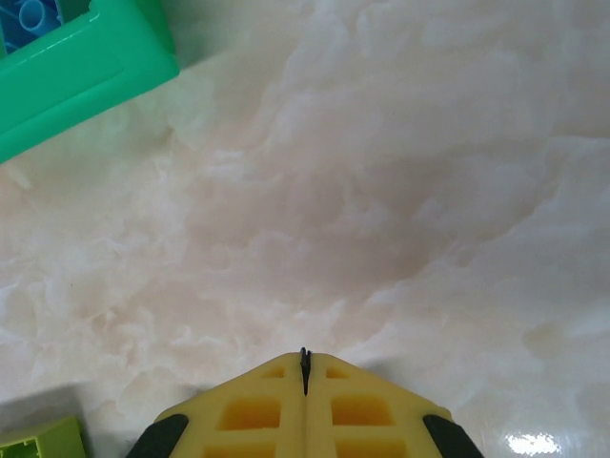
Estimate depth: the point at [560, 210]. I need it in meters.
About 0.125 m
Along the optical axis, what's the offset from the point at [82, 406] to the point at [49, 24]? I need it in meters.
About -0.029 m
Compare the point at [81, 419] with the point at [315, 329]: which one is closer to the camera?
The point at [315, 329]
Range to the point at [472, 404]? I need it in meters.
About 0.133 m
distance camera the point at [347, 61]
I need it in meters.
About 0.144 m
